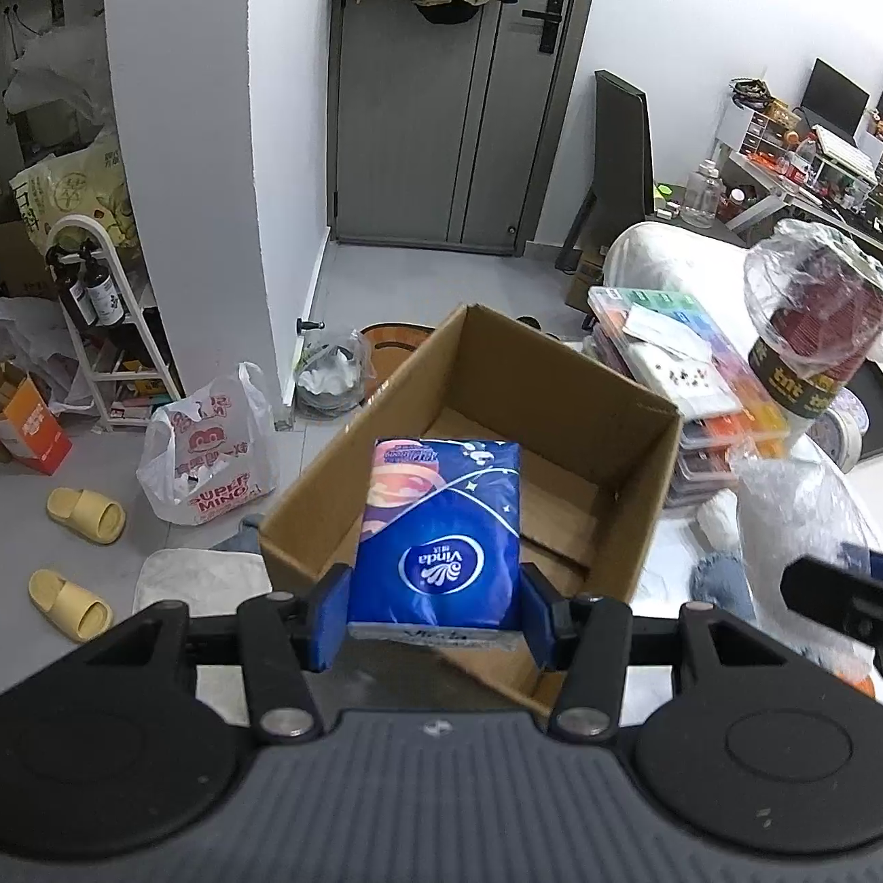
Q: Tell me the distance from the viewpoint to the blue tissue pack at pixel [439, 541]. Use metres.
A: Roughly 0.148 m
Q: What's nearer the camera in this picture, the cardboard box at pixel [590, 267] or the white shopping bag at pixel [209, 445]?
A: The white shopping bag
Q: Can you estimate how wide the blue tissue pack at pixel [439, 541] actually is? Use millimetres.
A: Roughly 48 mm
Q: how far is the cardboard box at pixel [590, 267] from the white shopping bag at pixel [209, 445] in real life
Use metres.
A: Roughly 1.304 m
